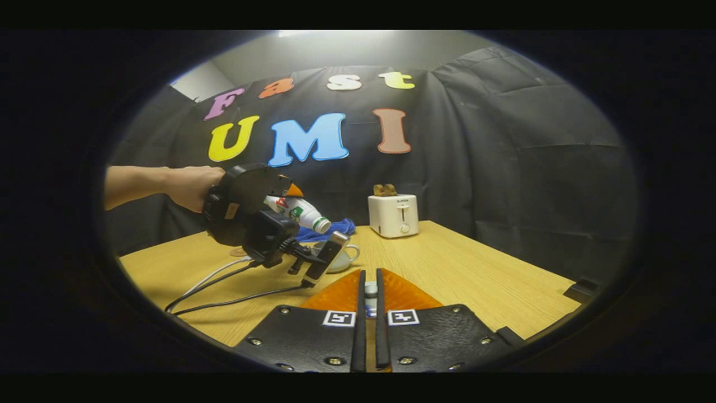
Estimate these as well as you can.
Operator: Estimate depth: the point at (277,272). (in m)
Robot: about 0.35 meters
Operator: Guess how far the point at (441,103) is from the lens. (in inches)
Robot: about 26 inches
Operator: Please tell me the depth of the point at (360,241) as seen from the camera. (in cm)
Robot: about 56 centimeters
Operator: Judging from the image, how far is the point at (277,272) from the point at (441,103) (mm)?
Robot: about 1010 millimeters
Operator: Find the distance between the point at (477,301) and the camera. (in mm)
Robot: about 179 millimeters
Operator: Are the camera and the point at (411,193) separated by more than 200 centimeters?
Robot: no
